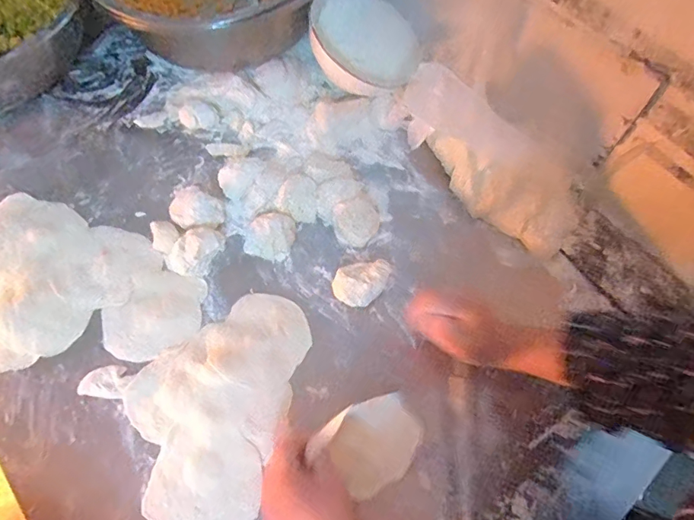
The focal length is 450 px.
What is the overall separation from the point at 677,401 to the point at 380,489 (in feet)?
0.886

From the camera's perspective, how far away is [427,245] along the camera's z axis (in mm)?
568

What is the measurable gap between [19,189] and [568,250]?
2.317ft

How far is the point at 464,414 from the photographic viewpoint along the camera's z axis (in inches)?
18.45

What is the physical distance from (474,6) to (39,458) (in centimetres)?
69.9

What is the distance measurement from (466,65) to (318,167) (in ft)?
0.767

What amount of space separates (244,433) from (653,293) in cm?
50.8

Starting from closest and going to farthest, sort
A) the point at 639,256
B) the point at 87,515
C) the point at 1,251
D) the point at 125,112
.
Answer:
1. the point at 87,515
2. the point at 1,251
3. the point at 639,256
4. the point at 125,112

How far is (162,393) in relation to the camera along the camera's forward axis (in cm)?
46.0

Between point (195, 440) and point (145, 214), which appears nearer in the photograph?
point (195, 440)

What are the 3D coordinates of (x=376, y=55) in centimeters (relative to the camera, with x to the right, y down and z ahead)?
(4.4, -30.5, 66.7)

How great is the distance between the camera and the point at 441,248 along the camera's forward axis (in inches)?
22.35

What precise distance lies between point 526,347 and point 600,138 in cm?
29.4

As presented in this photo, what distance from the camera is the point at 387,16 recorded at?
66.0cm

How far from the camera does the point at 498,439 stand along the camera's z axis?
470 millimetres

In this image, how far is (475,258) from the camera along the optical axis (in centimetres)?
56.6

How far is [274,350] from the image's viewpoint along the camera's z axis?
0.489 metres

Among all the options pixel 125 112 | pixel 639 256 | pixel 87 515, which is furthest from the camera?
pixel 125 112

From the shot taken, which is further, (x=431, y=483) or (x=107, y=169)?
(x=107, y=169)

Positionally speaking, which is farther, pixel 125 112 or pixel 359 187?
pixel 125 112

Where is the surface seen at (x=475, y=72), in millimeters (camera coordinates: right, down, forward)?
(167, -245, 583)

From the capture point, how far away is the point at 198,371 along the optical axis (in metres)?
0.464

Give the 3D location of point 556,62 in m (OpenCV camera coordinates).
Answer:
(0.245, -0.231, 0.523)
